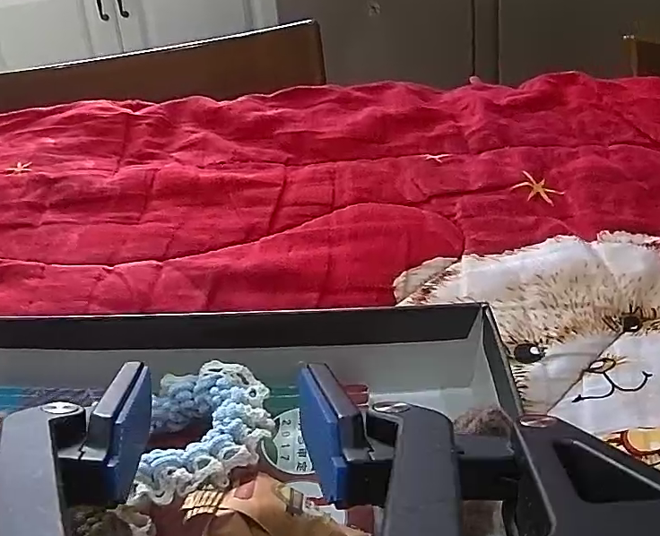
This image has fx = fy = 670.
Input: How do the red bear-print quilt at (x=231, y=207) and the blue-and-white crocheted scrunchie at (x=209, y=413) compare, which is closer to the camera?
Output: the blue-and-white crocheted scrunchie
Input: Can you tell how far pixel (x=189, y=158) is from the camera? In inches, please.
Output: 17.3 in
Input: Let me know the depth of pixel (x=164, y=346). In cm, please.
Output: 25.1 cm
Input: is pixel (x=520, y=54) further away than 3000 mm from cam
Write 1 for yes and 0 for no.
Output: 0
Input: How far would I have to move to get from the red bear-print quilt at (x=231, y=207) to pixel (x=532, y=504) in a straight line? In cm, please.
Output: 32.2 cm
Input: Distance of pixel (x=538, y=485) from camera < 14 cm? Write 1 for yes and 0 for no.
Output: 1
